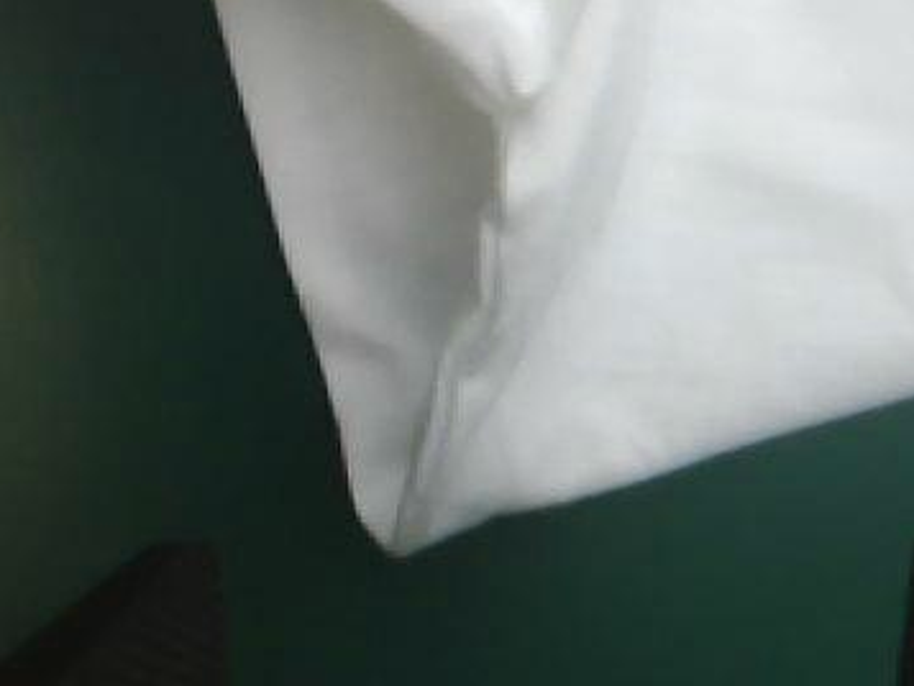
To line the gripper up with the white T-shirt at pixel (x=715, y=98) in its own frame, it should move 2 centimetres right and 4 centimetres up.
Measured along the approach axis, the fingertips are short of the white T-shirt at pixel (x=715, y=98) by 6 centimetres.
